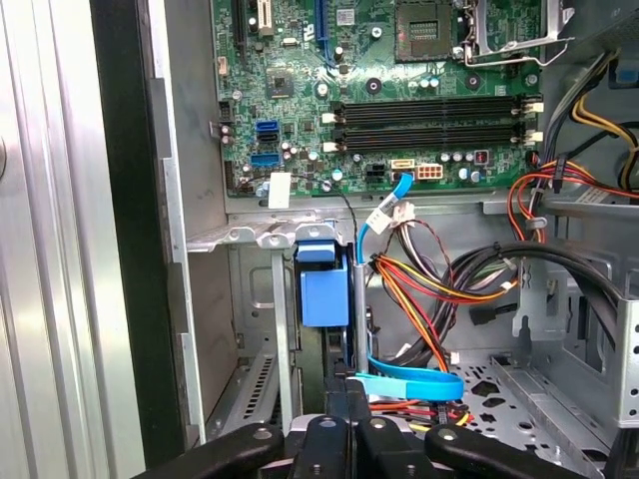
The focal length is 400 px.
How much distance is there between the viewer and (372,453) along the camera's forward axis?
95 millimetres

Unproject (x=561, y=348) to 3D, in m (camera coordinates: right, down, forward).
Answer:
(0.176, 0.076, 0.285)

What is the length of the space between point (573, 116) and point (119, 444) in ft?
1.555

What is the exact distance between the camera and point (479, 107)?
11.63 inches

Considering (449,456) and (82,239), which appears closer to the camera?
(449,456)

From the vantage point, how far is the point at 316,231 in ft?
0.577

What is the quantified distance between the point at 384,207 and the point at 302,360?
122mm

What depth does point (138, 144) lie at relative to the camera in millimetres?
158

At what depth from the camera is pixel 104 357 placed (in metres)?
0.360

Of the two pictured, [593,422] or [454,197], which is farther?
[454,197]

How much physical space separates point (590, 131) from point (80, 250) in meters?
0.438

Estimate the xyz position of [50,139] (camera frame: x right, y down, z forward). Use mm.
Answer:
(-229, -90, 332)

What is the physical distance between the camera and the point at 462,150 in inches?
11.92

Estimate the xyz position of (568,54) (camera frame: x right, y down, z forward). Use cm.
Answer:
(18.0, -13.8, 28.3)

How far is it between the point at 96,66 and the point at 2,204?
26.7 centimetres

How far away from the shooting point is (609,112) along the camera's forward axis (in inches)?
12.03

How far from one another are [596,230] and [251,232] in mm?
210

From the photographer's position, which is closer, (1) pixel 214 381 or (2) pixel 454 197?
(1) pixel 214 381

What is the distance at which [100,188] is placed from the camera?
338 millimetres

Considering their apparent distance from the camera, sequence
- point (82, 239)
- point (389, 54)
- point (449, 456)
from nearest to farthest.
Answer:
point (449, 456) < point (389, 54) < point (82, 239)

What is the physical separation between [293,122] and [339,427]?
0.246 metres

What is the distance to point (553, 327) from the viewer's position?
0.915 feet

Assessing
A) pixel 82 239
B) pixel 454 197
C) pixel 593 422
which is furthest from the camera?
pixel 82 239
